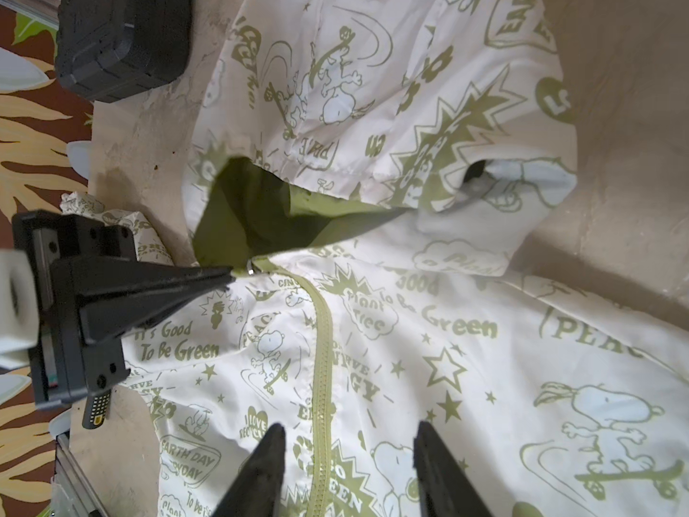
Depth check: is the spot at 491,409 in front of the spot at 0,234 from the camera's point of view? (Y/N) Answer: Y.
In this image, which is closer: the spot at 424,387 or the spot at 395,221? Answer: The spot at 395,221.
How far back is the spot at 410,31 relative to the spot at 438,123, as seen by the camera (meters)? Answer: 0.038 m.
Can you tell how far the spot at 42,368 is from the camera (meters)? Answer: 0.171 m.
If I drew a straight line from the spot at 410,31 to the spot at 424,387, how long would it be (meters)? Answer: 0.196 m.
